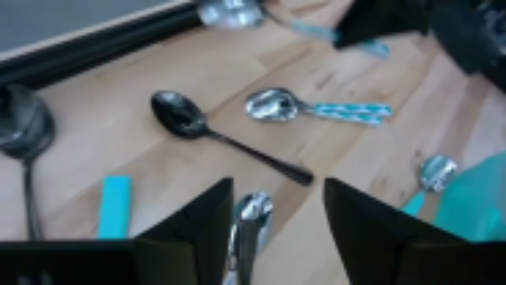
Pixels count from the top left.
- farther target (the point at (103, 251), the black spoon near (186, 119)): black spoon near (186, 119)
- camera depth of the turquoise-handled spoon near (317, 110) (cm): 30.0
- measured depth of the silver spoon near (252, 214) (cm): 20.9
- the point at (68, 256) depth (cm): 3.5
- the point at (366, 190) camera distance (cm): 28.1
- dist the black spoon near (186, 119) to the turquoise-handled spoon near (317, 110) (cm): 15.4
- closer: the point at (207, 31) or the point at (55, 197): point at (55, 197)
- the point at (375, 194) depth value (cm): 28.4
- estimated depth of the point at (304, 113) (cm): 30.0
